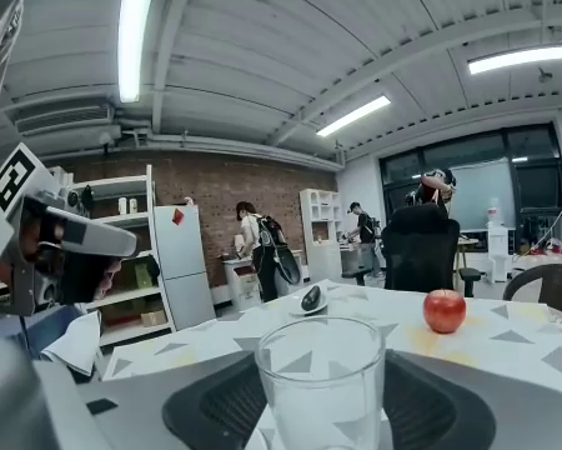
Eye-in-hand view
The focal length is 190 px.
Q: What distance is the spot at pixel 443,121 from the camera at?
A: Around 2.45m
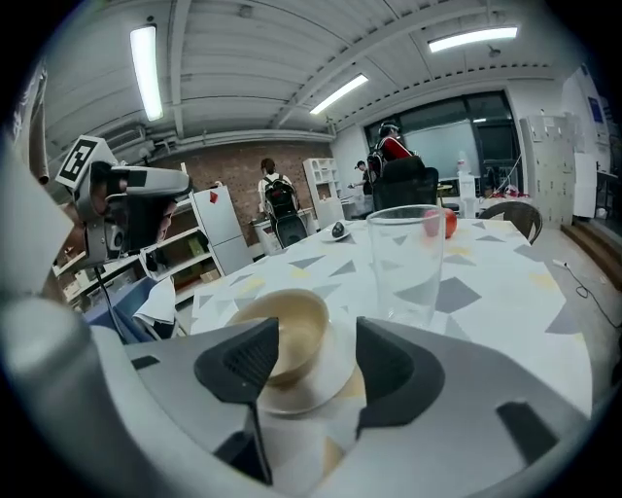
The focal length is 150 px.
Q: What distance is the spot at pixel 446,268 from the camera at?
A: Around 0.20m
